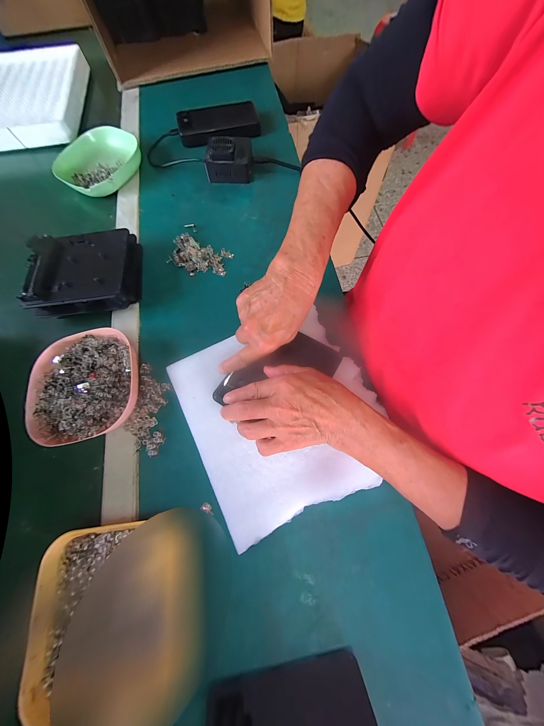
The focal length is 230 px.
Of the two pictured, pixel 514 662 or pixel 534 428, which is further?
pixel 514 662

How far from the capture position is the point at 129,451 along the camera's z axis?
27.9 centimetres

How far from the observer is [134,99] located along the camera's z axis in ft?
1.670

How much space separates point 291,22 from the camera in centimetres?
91.7

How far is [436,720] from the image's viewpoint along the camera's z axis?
0.677 ft

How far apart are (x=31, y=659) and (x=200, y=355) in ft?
1.056

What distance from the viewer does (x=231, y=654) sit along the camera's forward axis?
218mm

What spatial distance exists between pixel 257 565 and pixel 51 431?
0.907 feet

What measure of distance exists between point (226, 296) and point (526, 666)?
3.466 feet

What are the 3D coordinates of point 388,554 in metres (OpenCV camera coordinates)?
(0.124, 0.203, 0.248)

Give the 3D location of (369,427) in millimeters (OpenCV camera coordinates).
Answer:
(95, 63, 227)

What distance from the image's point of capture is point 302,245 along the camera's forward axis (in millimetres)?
240

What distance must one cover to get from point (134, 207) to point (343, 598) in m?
0.620

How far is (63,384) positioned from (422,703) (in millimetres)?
483

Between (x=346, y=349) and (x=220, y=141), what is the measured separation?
1.327 ft

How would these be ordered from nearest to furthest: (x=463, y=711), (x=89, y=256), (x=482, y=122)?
(x=482, y=122)
(x=463, y=711)
(x=89, y=256)

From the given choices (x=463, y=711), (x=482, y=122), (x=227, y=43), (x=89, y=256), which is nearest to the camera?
(x=482, y=122)

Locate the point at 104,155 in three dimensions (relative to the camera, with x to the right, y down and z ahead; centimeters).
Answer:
(-31.5, -38.9, 43.9)

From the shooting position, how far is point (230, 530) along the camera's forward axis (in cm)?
24.4

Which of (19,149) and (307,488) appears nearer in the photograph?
(307,488)

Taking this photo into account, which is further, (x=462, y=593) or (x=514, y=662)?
(x=514, y=662)

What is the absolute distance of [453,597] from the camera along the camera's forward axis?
357mm

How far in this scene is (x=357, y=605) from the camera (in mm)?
238
